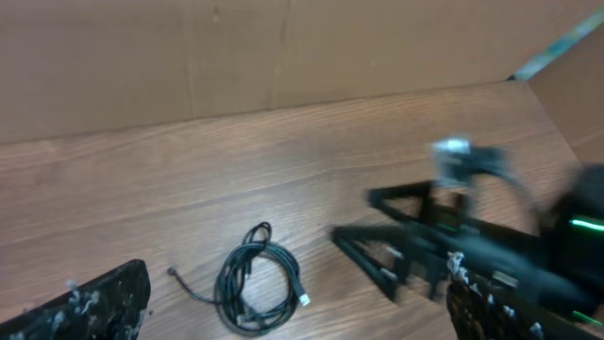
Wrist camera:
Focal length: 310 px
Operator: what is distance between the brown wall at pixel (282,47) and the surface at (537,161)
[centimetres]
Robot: 67.0 cm
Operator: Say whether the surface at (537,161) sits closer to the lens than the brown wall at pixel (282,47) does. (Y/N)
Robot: N
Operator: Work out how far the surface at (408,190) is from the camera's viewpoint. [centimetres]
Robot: 33.5 cm
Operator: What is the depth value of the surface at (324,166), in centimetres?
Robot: 60.2 cm
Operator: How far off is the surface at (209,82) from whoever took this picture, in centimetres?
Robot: 51.0 cm
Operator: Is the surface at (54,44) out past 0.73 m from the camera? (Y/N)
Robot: N
